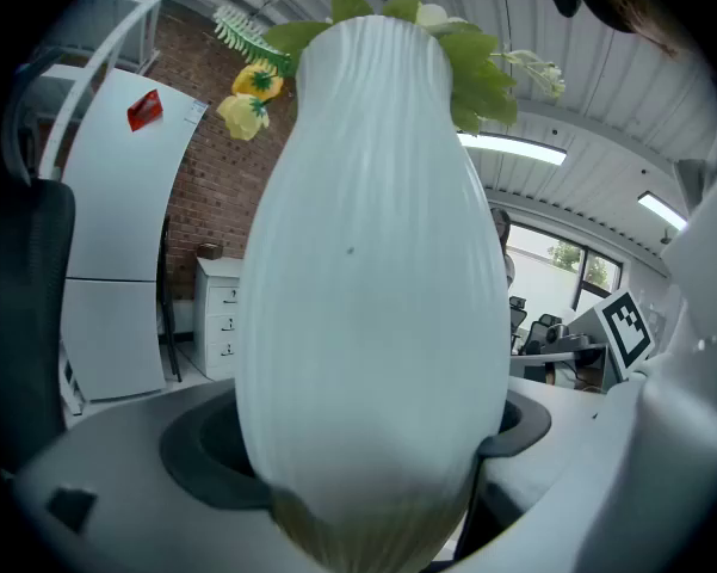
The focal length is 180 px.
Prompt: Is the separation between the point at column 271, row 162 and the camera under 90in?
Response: Yep.

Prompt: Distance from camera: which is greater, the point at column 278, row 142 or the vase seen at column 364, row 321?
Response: The point at column 278, row 142 is more distant.

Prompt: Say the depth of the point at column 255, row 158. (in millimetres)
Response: Somewhere near 1253mm.

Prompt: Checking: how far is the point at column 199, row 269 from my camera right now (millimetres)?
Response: It's roughly 927mm from the lens.

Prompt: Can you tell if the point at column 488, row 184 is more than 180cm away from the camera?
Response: Yep.

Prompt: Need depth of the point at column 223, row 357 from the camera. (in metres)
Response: About 1.044m.

